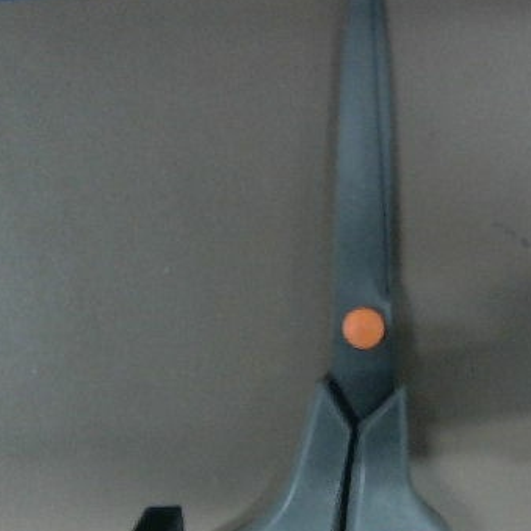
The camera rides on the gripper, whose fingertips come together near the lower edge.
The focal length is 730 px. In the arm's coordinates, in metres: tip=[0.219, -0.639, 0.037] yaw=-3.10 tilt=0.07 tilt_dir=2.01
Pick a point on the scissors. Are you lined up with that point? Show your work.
Scissors: pixel (348, 497)
Going straight down, the gripper lands at: (397, 463)
Error right in the picture ≈ -0.012 m
Error up in the picture ≈ -0.010 m
Picture right, in the arm's axes = (cos(yaw), sin(yaw)) = (cos(-3.10), sin(-3.10)) = (-0.999, -0.042)
Picture up, in the arm's axes = (-sin(yaw), cos(yaw)) = (0.042, -0.999)
Move = error right × picture right + error up × picture up = -0.012 × (-0.999, -0.042) + (-0.010) × (0.042, -0.999) = (0.012, 0.010) m
Goal = tip + move = (0.219, -0.639) + (0.012, 0.010) = (0.231, -0.629) m
Distance to move = √(0.012² + 0.010²) = 0.016 m
Lined up (within 0.02 m)? 0.016 < 0.02, so yes
